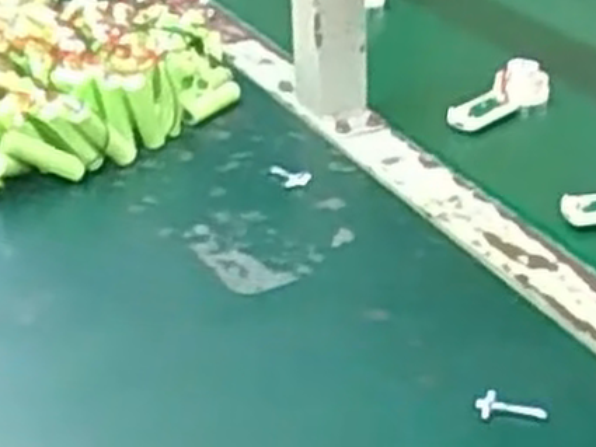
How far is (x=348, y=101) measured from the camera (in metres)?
0.80

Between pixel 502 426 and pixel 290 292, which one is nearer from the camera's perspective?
pixel 502 426

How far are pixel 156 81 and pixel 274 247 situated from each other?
171mm

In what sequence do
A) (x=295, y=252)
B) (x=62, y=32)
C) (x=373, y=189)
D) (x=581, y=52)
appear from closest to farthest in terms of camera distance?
1. (x=295, y=252)
2. (x=373, y=189)
3. (x=62, y=32)
4. (x=581, y=52)

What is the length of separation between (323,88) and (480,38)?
0.27 metres

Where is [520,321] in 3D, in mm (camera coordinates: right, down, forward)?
(112, 49, 557)

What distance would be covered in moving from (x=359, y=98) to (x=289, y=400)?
0.31m

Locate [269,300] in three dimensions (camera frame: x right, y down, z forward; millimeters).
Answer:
(-14, 40, 590)

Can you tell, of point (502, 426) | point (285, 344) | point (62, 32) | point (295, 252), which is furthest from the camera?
point (62, 32)

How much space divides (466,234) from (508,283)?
0.196 feet

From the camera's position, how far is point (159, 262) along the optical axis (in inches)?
24.91

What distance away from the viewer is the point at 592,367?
1.695 ft

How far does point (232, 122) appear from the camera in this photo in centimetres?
79.0

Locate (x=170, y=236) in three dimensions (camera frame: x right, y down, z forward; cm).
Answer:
(-7.1, 0.7, 64.6)

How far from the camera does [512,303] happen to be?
57.6cm

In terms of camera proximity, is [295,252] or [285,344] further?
[295,252]

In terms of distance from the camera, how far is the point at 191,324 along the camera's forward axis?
584 mm

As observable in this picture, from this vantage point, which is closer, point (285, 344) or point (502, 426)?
point (502, 426)

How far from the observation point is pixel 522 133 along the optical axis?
0.80 m

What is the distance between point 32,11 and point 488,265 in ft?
1.34

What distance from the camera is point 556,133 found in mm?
788

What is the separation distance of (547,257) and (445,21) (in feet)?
1.48

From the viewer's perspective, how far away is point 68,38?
77.7cm
